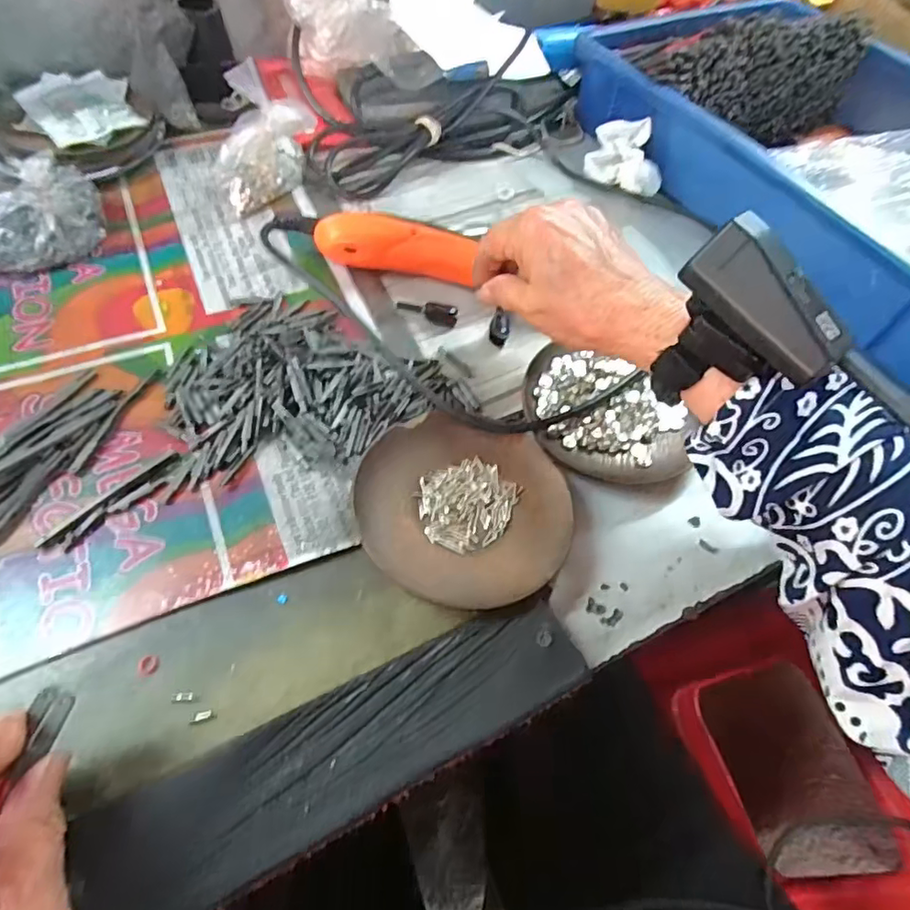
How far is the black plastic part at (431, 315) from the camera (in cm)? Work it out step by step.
Edges: (395, 304), (458, 318)
True size ~ 4.4 cm
Size in pixels = sqrt((458 - 395)**2 + (318 - 304)**2) = 65 px
Focal length ~ 570 px
Depth = focal length * true size / size in pixels = 570 * 4.4 / 65 = 38.6 cm
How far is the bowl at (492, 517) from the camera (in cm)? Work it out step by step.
Edges: (354, 513), (574, 513)
True size ~ 11.7 cm
Size in pixels = 574 - 354 = 220 px
Depth = focal length * true size / size in pixels = 570 * 11.7 / 220 = 30.3 cm
